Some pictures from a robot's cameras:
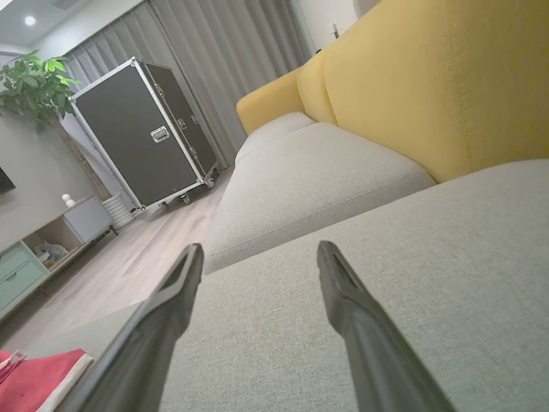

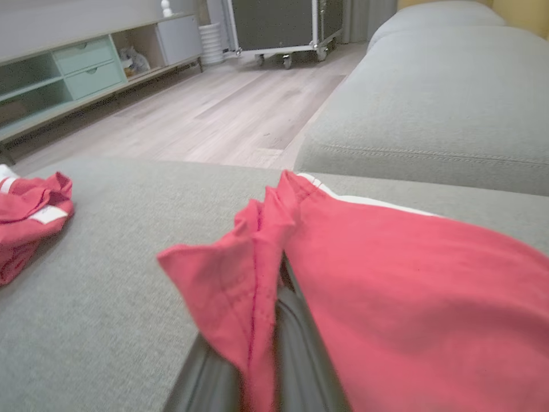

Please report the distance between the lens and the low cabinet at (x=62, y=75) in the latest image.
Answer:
1.67 meters
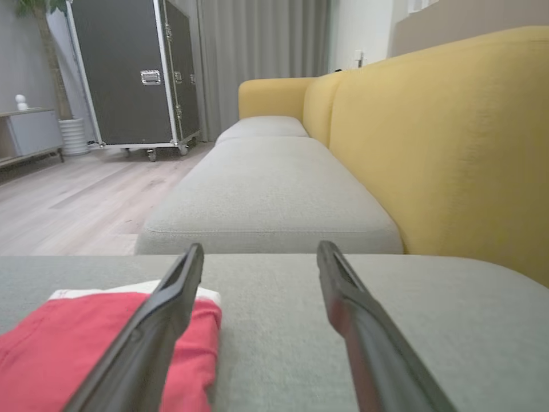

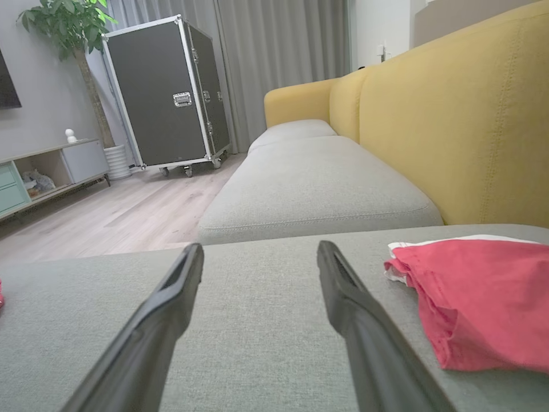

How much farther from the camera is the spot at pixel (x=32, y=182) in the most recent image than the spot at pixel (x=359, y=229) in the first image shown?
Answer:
1.76 meters
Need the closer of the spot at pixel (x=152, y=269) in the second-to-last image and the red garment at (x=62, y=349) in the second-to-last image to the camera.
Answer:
the red garment at (x=62, y=349) in the second-to-last image
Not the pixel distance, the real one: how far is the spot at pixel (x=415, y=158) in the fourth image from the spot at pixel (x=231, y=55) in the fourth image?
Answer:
3.15 meters
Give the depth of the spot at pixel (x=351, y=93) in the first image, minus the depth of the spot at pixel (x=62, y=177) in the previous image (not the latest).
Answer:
-1.04 meters
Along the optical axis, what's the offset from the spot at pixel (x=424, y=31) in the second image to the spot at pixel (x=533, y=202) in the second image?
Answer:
-0.78 meters
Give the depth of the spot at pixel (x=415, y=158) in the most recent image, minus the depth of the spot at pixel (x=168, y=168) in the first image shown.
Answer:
-1.82 meters
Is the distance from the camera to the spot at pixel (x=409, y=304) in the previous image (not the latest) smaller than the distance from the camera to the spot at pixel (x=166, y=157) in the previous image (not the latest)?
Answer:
yes
